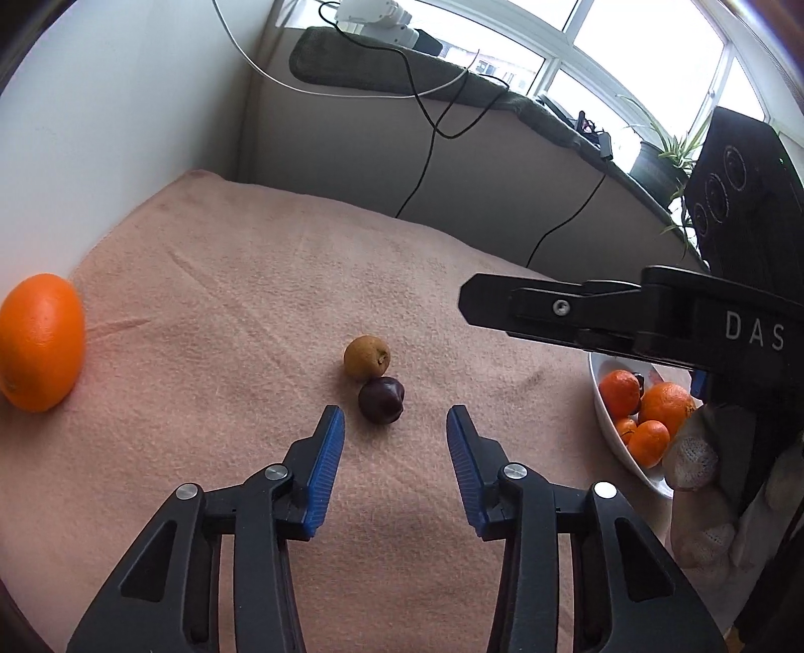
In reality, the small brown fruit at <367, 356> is 2.5 centimetres wide.
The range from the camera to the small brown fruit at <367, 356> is 15.9 centimetres.
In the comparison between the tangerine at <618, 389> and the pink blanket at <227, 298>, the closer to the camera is the pink blanket.
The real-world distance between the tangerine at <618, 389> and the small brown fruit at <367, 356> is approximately 20.0 centimetres.
